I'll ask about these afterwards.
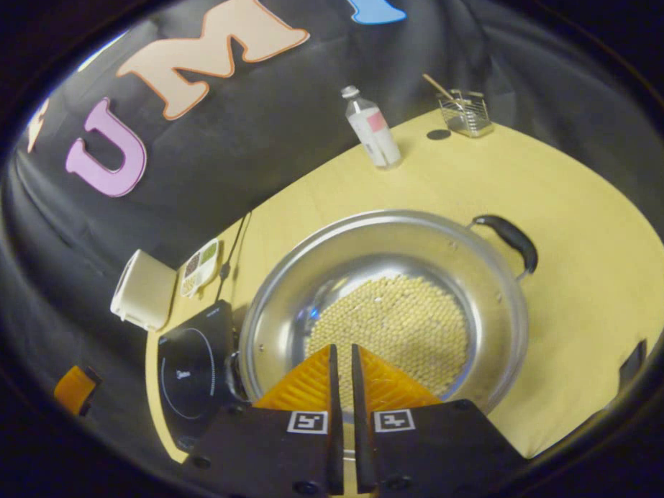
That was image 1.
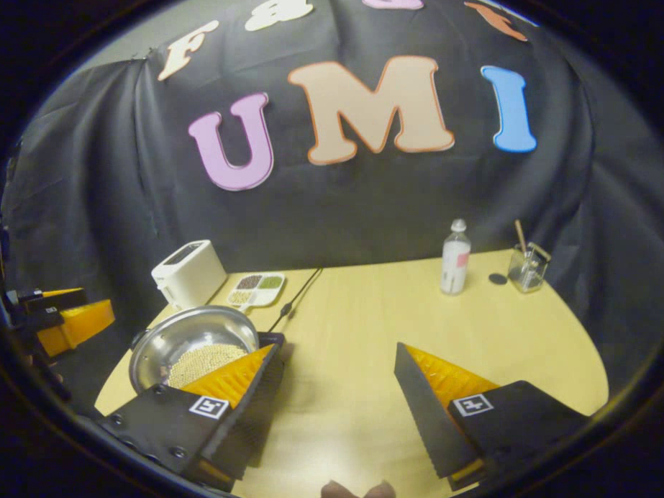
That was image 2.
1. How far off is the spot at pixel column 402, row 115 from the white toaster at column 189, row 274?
Straight line: 68.7 cm.
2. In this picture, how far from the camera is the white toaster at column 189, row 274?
Approximately 51.8 cm.
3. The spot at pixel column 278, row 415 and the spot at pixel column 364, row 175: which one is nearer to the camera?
The spot at pixel column 278, row 415.
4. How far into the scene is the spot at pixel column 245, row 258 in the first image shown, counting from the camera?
45.8 cm, roughly.
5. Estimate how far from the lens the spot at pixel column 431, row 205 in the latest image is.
I'd estimate 54.5 cm.
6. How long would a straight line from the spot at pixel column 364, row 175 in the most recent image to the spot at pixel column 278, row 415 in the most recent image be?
My estimate is 59.6 cm.
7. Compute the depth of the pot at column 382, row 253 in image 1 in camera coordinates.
It's about 25.1 cm away.
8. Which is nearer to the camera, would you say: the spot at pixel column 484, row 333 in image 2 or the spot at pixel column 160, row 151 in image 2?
The spot at pixel column 484, row 333 in image 2 sits closer.
